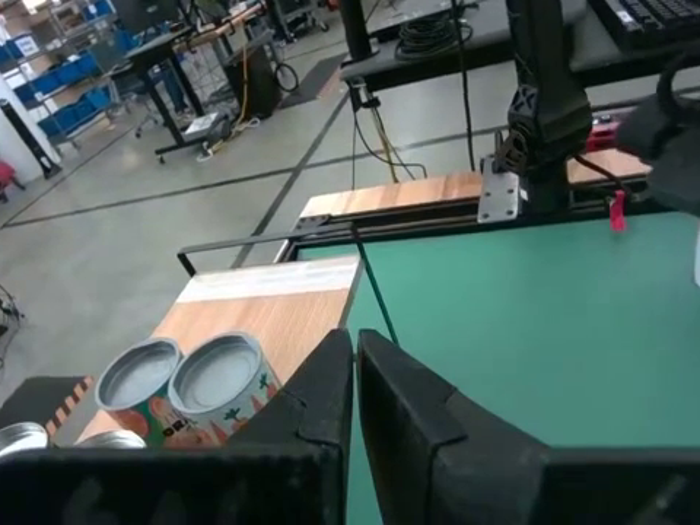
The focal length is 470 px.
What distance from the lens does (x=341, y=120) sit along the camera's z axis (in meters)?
3.721

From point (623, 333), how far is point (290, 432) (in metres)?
0.478

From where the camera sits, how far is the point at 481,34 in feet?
2.923

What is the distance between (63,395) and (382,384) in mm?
2427

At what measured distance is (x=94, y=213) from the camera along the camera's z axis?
12.743 feet

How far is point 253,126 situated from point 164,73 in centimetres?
95.0

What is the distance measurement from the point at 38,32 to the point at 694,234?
6.289 meters

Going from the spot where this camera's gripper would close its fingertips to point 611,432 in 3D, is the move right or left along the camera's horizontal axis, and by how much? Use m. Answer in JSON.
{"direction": "right", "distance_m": 0.206}

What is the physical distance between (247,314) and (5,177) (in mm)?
5994

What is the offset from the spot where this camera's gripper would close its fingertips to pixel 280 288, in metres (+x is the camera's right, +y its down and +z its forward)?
(-0.066, 0.004, 0.324)

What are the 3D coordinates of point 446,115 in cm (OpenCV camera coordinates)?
(64.0, -98.1, 323.1)

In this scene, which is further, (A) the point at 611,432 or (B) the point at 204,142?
(B) the point at 204,142

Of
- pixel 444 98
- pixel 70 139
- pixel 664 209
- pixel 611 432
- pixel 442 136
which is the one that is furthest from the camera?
pixel 70 139

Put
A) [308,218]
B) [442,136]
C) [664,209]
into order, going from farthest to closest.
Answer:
[442,136] > [308,218] > [664,209]

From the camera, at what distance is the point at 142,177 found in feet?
13.973

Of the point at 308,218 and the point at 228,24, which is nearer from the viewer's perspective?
the point at 308,218

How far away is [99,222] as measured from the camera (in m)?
3.679

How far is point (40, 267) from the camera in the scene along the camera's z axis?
3.332m

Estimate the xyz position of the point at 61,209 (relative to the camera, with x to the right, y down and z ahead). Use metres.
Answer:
(-2.743, -0.508, 4.261)

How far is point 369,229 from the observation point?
2.366ft

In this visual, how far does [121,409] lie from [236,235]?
255.8 cm

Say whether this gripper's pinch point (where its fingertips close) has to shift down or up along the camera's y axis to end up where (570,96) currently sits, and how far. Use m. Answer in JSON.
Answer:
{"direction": "up", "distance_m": 0.201}

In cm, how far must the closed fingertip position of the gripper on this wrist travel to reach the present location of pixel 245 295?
34.8

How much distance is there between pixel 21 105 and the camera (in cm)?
491.4

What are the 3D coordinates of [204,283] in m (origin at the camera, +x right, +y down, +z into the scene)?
(-0.152, 0.022, 0.483)

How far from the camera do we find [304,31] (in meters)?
5.601

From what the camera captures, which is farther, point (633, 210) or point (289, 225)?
point (289, 225)
